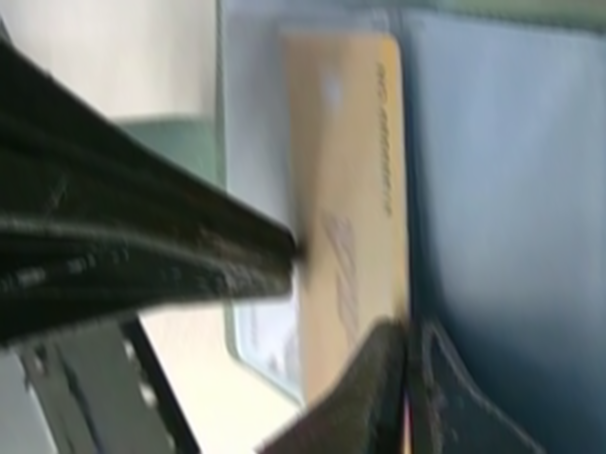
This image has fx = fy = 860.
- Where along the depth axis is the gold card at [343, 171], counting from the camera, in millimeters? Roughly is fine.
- around 161 millimetres
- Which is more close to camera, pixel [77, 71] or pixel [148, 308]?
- pixel [148, 308]
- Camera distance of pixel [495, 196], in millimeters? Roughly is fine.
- around 127 millimetres
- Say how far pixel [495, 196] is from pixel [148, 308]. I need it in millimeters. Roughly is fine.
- around 92 millimetres
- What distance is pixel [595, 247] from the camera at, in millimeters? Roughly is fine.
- around 111 millimetres
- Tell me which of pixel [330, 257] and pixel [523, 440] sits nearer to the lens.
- pixel [523, 440]
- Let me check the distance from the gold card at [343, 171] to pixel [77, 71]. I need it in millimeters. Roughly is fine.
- around 187 millimetres
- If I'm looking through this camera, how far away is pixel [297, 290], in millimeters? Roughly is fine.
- around 188 millimetres
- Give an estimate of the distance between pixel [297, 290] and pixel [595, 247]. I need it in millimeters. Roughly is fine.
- around 88 millimetres
